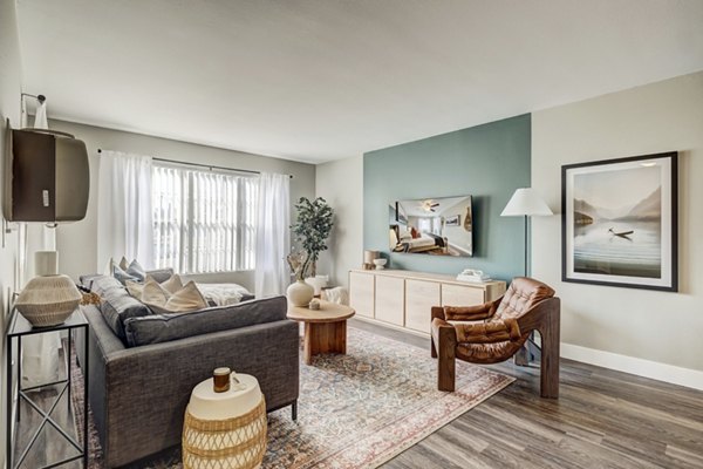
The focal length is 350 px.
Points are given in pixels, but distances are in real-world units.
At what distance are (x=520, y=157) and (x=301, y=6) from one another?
2.85 meters

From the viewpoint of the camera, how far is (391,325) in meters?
4.50

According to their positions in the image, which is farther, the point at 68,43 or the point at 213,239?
the point at 213,239

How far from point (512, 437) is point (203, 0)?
3139mm

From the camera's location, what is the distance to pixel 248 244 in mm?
5598

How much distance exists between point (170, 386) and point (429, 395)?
1.82m

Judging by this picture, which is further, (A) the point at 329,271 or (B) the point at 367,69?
(A) the point at 329,271

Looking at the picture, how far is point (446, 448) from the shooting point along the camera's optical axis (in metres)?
2.03

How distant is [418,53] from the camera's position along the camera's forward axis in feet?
8.22

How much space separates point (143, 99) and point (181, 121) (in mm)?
676

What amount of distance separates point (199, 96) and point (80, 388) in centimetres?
265

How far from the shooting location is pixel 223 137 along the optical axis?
474cm

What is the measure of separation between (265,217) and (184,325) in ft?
12.9

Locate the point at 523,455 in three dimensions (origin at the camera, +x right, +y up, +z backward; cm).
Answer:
(97, -125, -196)

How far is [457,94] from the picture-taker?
323 cm

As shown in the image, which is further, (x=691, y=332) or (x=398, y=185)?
(x=398, y=185)

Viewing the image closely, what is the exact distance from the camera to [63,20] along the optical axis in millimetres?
2131

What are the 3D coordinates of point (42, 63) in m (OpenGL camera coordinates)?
(-2.37, 1.31, -2.67)

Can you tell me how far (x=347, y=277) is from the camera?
5.96 m

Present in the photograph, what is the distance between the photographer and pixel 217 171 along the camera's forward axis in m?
5.23

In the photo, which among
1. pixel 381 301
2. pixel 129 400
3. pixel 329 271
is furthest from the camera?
pixel 329 271

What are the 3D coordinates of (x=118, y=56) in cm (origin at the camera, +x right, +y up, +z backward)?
(-170, 130, -254)

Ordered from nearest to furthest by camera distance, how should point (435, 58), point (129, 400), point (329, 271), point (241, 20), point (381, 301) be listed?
1. point (129, 400)
2. point (241, 20)
3. point (435, 58)
4. point (381, 301)
5. point (329, 271)
